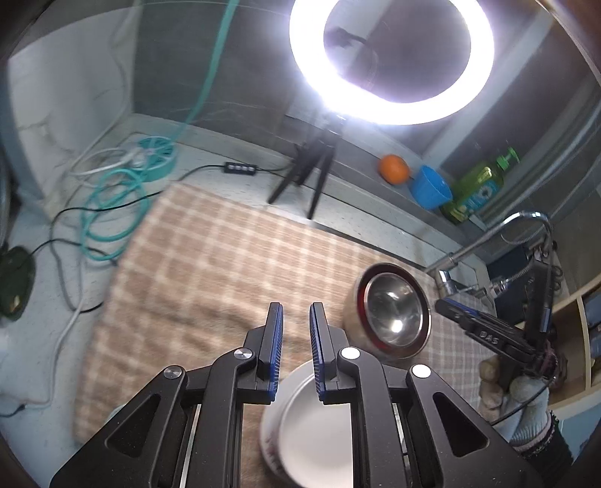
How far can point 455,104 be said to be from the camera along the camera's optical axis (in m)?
0.223

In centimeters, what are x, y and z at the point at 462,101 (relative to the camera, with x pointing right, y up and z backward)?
(23.7, 21.1, -21.4)

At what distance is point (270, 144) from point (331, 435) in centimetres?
51.7

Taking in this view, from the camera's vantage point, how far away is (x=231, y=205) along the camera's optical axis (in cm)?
36.9

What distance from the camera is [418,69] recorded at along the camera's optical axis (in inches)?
8.03

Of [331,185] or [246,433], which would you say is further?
[331,185]

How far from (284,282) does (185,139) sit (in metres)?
0.384

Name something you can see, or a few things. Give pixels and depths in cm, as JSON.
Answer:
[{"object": "white dish", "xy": [311, 431], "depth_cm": 22.3}]

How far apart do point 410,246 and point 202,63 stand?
0.636 metres

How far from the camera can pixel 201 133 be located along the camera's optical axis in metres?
0.420

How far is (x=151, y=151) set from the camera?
14.21 inches

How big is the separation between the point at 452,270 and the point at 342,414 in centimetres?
55.8

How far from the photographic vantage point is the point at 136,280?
0.807 feet

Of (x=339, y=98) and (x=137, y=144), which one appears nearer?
(x=339, y=98)

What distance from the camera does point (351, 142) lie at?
52.6 cm

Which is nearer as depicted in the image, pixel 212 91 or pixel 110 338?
pixel 110 338

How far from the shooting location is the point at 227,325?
270 mm

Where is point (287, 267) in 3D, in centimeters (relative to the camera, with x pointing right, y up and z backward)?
(-1.3, -2.7, -34.6)
